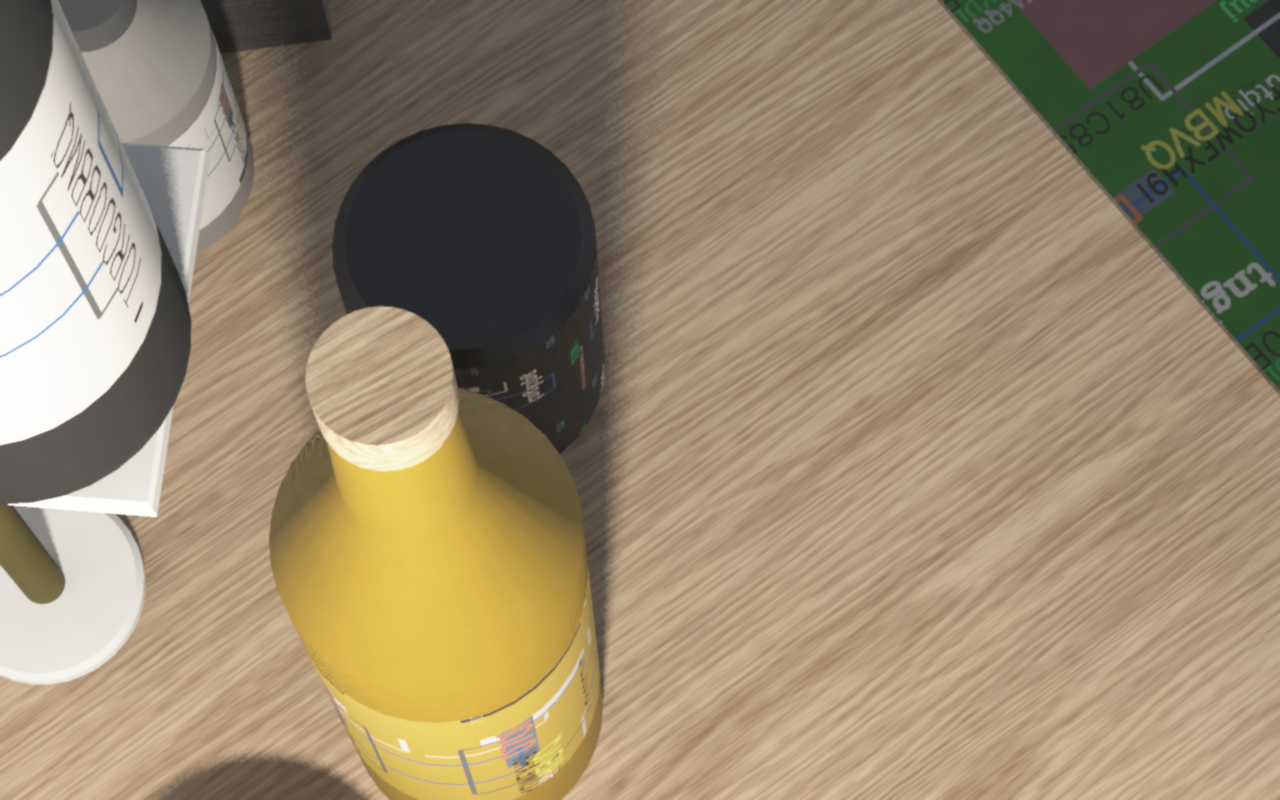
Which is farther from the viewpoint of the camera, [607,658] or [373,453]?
[607,658]

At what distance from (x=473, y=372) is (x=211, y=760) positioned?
0.158m

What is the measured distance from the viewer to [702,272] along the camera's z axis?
914mm

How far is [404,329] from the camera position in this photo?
58.7 centimetres

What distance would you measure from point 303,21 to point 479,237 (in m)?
0.161

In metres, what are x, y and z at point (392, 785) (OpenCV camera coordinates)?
(-0.071, 0.110, 0.820)

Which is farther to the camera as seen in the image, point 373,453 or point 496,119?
point 496,119

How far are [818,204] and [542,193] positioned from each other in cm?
14.4

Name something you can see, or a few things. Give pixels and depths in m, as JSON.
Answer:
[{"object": "can", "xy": [484, 265], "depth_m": 0.797}]

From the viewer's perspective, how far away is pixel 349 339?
1.924ft

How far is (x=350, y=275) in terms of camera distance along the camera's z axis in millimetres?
797

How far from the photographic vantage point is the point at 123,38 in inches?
32.09

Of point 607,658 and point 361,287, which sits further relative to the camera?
point 607,658

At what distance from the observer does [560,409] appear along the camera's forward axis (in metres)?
0.854

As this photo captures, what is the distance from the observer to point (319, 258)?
3.009ft

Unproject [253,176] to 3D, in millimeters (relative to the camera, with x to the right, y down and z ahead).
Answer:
(-125, -72, 926)

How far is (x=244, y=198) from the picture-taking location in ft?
3.016

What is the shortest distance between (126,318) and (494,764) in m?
0.229
